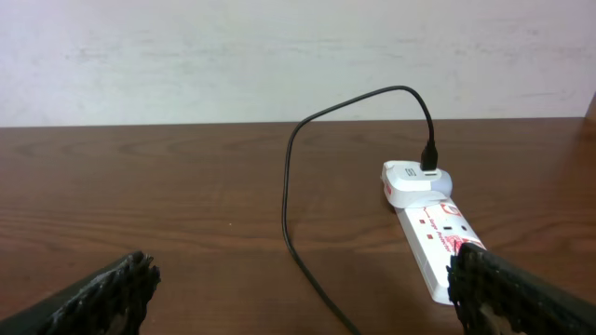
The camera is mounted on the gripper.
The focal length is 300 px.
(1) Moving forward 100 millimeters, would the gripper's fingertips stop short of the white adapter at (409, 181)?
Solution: Yep
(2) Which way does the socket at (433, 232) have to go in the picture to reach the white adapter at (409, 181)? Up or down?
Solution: Up
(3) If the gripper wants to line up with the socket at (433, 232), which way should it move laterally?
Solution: Right
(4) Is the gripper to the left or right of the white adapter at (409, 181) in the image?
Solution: Left
